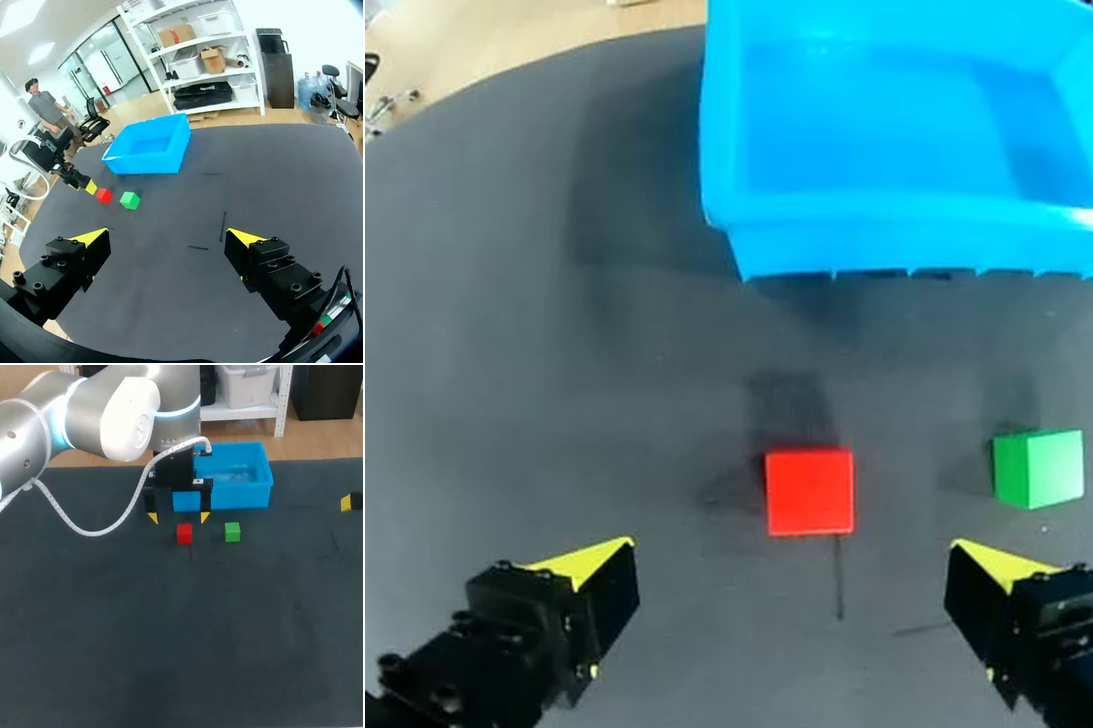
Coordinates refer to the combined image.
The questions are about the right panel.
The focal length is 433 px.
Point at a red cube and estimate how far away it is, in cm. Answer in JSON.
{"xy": [811, 491], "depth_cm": 14.5}
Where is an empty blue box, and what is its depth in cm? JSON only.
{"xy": [936, 224], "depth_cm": 12.1}
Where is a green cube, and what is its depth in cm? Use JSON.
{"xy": [1037, 468], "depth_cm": 14.7}
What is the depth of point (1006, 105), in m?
0.19
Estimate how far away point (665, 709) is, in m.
0.16
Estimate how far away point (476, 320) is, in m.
0.17
